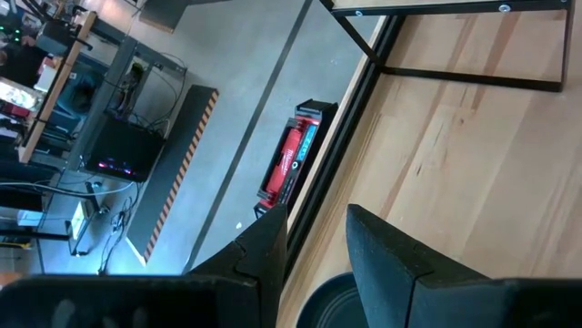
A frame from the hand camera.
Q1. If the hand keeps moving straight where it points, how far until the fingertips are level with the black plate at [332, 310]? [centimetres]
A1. Along where the gripper points, the separation between its tips and the black plate at [332, 310] is 18.0 cm.

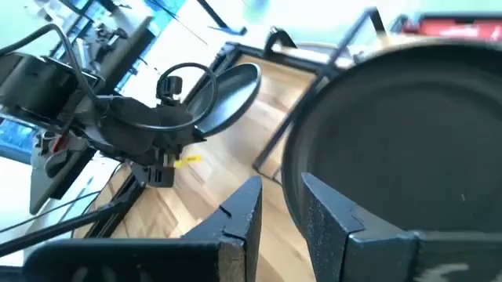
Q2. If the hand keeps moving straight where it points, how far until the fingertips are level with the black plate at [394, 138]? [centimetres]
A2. Along where the gripper points, the separation between its tips and the black plate at [394, 138] is 10.9 cm.

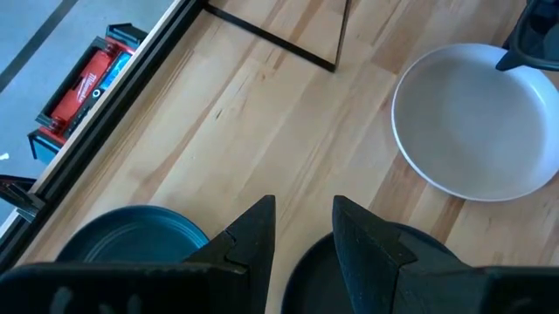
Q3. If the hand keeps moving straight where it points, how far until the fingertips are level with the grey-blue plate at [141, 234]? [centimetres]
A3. Along where the gripper points, the separation between its tips and the grey-blue plate at [141, 234] is 17.1 cm.

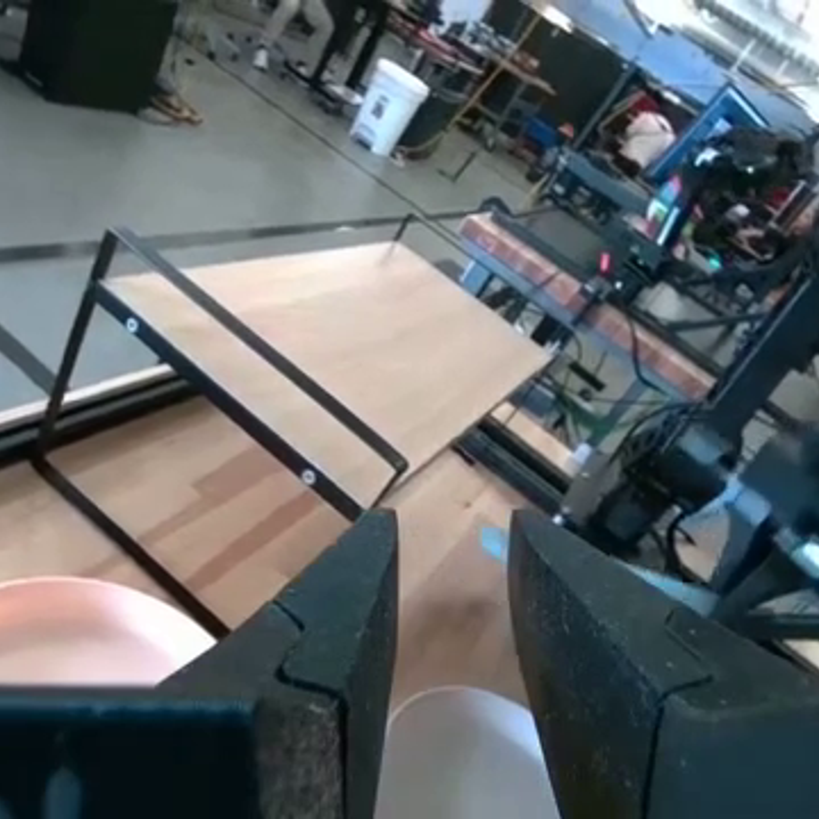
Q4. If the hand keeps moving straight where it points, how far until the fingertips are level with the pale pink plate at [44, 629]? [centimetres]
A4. Along where the gripper points, the separation between its tips and the pale pink plate at [44, 629] is 23.3 cm.

